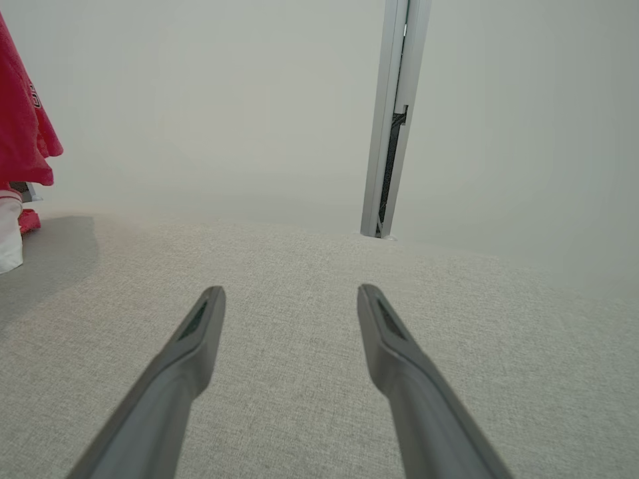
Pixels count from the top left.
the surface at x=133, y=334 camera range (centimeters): 24
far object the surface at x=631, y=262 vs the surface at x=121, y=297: surface at x=631, y=262
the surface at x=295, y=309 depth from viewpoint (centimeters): 28
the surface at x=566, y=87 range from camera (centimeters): 58
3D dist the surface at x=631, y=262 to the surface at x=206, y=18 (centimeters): 93
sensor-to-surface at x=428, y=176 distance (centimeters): 68
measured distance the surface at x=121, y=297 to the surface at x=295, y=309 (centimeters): 16
